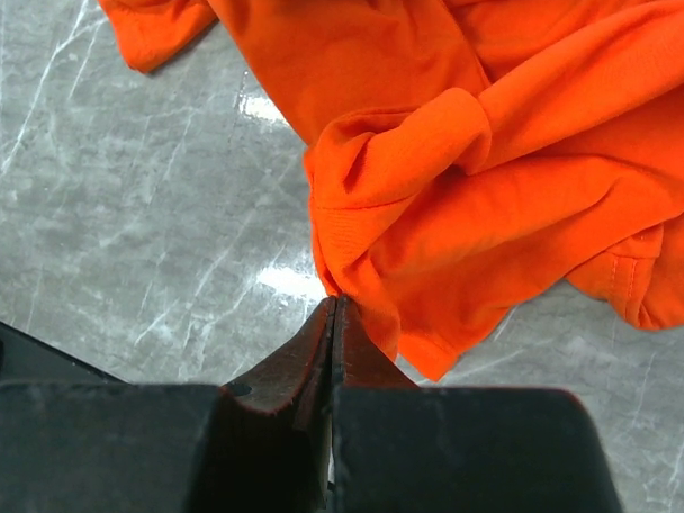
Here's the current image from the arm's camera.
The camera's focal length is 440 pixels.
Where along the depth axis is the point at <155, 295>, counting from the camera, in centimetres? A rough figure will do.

31 cm.

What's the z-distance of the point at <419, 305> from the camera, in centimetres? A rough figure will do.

22 cm.

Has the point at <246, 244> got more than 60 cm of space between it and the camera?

No.

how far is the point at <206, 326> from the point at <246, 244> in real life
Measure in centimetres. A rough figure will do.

6 cm.

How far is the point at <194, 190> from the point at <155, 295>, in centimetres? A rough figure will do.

8 cm.

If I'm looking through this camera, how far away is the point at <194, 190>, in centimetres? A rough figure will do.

29 cm.

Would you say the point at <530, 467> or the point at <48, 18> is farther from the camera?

The point at <48, 18>.

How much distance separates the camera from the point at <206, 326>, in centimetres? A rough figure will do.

30 cm.

